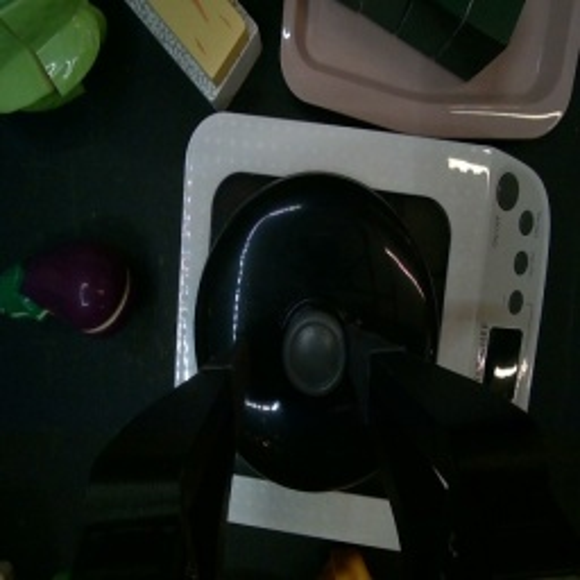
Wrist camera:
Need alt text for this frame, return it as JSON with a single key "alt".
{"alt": "Robot gripper above a black lid on a white toy stove, with play food and a pink tray nearby on a dark surface"}

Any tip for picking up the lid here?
Close the fingers around the central knob and lift straight up, since the lid's surface looks smooth and glossy.

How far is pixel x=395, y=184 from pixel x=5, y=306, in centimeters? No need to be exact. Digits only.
20

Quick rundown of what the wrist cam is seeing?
Two black gripper fingers are over a round black lid with a knob, sitting on a white toy-like stove with buttons on its right side. A purple eggplant-like toy lies to the left on a dark surface. Along the top there's something leafy green, a yellow-and-grey block-like item and part of a pink tray.

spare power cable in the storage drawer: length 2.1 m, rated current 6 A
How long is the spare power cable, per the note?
2.1 m

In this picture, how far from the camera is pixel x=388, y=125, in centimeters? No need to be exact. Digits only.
19

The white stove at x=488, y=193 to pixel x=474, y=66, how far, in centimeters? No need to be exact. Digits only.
5

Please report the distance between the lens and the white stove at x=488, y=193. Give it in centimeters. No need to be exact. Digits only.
17

